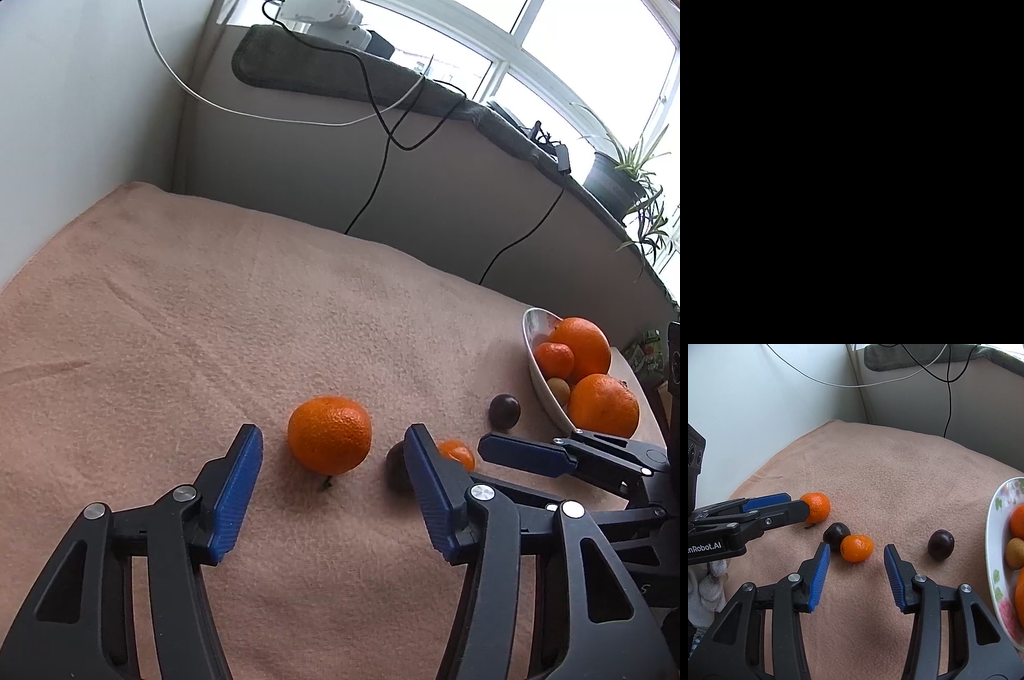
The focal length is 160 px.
What's the camera's distance to the small tangerine at <857, 548>?
Options: 37.6 centimetres | 65.1 centimetres | 21.8 centimetres | 12.6 centimetres
12.6 centimetres
Along the viewing direction, how far away is pixel <908, 456>?
Options: 3.5 centimetres | 6.3 centimetres | 11.4 centimetres | 20.6 centimetres
20.6 centimetres
How much farther away does pixel <940, 462> sit than the dark plum at <835, 535>?
Options: 2.5 centimetres | 4.3 centimetres
4.3 centimetres
Could you estimate how far pixel <799, 508> is from the camera?
Options: 4.1 centimetres | 7.3 centimetres | 2.3 centimetres | 13.2 centimetres
13.2 centimetres
